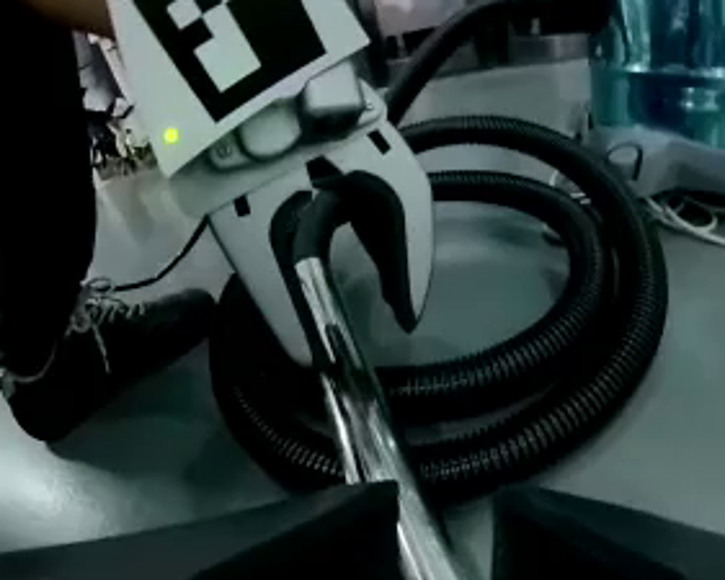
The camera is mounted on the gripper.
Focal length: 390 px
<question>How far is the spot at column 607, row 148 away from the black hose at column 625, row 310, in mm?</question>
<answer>My estimate is 250mm.</answer>
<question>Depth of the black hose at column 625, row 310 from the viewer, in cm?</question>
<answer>24.4cm.</answer>
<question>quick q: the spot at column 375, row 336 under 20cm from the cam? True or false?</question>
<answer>false</answer>
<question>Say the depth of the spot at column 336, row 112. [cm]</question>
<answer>It's roughly 15.5cm from the lens.</answer>
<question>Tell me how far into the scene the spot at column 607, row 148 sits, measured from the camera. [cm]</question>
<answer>38.5cm or so.</answer>
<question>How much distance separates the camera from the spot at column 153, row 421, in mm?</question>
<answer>It's 375mm away.</answer>
